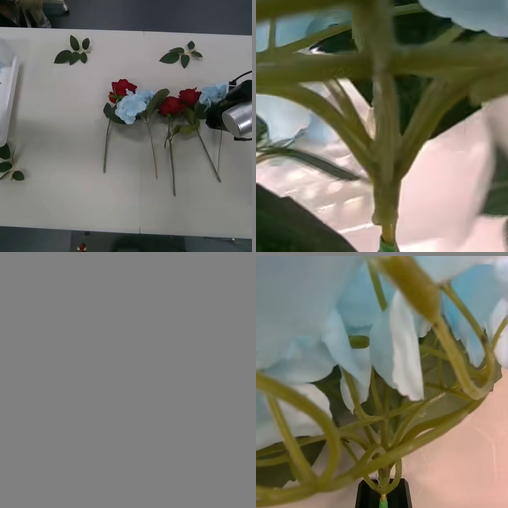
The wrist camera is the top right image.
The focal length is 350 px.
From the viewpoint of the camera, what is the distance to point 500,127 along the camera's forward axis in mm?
309

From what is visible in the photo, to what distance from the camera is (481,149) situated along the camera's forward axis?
0.306 meters

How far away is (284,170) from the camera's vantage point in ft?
1.143

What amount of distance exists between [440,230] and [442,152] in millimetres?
89

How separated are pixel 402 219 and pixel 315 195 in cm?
9.9

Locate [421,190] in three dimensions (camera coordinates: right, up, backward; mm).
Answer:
(39, -62, -346)

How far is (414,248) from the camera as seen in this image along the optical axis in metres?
0.374

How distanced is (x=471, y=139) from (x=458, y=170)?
0.124 feet

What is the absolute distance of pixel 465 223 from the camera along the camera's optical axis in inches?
13.91

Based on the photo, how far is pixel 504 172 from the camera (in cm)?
32.4

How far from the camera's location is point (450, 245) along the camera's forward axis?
36.7cm

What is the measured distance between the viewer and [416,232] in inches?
14.42

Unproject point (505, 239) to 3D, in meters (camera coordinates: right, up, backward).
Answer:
(0.124, -0.114, -0.354)

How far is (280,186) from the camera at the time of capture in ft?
1.159

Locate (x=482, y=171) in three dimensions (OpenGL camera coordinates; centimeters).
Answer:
(9.3, -4.2, -32.3)

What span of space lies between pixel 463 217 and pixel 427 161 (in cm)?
7.0
